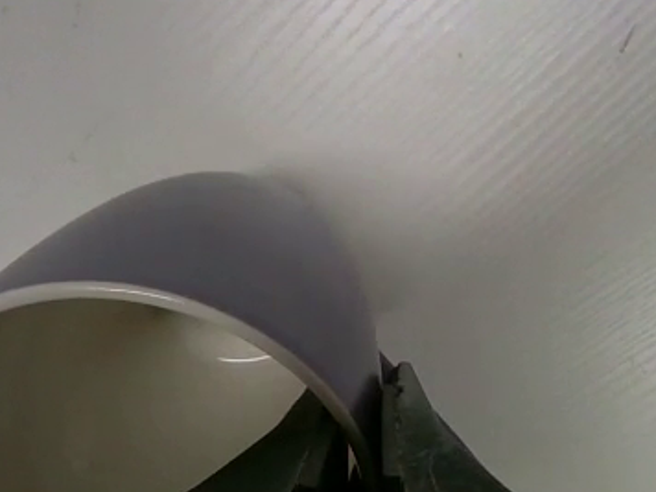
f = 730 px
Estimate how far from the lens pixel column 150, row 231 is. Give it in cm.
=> 12.8 centimetres.
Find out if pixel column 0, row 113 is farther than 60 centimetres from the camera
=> No.
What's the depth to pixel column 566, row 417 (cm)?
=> 23.5 centimetres.
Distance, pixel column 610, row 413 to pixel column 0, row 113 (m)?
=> 0.221 metres.
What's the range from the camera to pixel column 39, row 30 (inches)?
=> 9.3 inches.
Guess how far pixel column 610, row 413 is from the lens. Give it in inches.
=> 9.1 inches.
